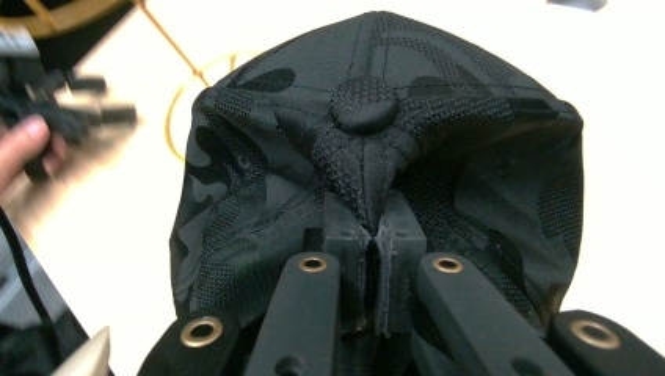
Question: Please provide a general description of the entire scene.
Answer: A dark, camouflage-patterned cap is held by its top between the jaws of a black gripper above a pale surface. On the left, part of a hand is visible beside a blurred black device. Thin yellowish lines mark the pale surface behind the cap.

Question: Which one is deeper in the image, the surface at (57, 218) or the surface at (105, 292)?
Answer: The surface at (57, 218).

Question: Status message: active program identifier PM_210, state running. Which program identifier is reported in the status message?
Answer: The reported program identifier is PM_210.

Question: Between the surface at (568, 60) and the cap near (377, 157), which is further from where the shot was taken?
Answer: The surface at (568, 60).

Question: which is deeper the surface at (601, 27) or the surface at (145, 135)
Answer: The surface at (145, 135).

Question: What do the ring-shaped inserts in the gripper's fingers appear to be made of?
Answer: Brass-coloured metal.

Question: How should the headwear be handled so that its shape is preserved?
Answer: It should be gripped gently, without crushing the fabric more than necessary.

Question: What's the depth to the surface at (16, 201)?
Answer: Roughly 0.412 meters.

